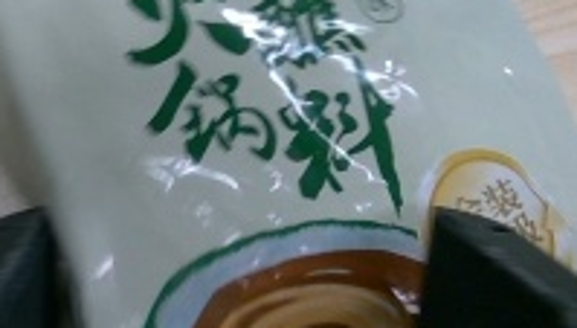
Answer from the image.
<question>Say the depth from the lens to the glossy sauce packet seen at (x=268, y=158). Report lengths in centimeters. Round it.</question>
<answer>Roughly 11 centimeters</answer>
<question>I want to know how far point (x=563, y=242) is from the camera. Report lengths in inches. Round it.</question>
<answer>Roughly 5 inches</answer>
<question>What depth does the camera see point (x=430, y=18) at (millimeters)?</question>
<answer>Roughly 142 millimeters</answer>
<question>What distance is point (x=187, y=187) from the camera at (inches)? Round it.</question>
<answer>Roughly 4 inches</answer>
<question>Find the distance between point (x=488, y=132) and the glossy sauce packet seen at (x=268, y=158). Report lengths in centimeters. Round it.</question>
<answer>Roughly 5 centimeters</answer>
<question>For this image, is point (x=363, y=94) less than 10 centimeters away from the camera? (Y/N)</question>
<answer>N</answer>
